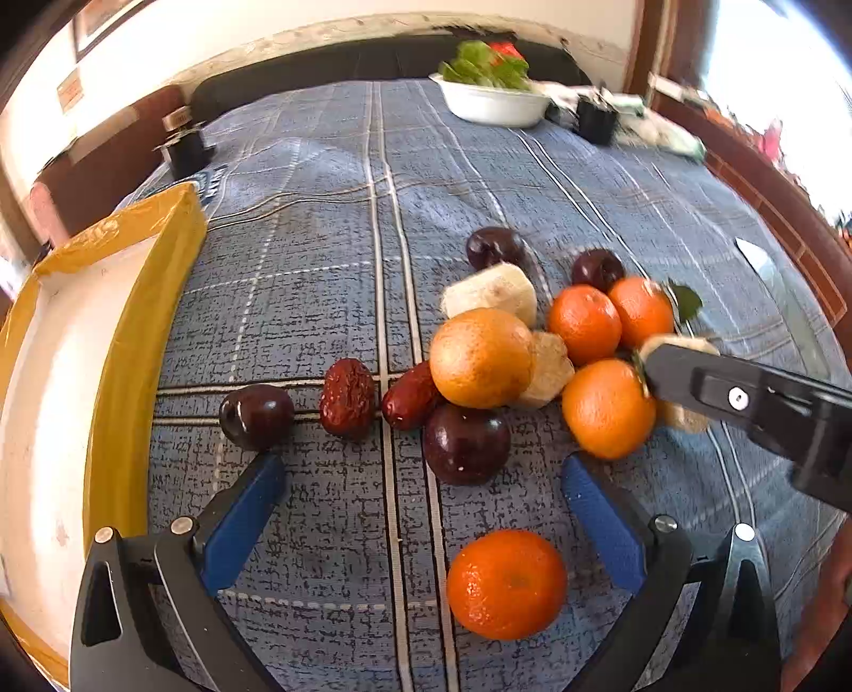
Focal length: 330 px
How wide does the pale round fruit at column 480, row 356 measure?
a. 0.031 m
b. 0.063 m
a
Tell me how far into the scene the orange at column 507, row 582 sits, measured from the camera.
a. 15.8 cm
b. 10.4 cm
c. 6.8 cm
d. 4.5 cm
c
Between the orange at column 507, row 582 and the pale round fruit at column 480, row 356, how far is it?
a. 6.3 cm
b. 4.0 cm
a
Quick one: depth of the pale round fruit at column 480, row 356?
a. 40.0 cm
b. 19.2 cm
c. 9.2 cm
c
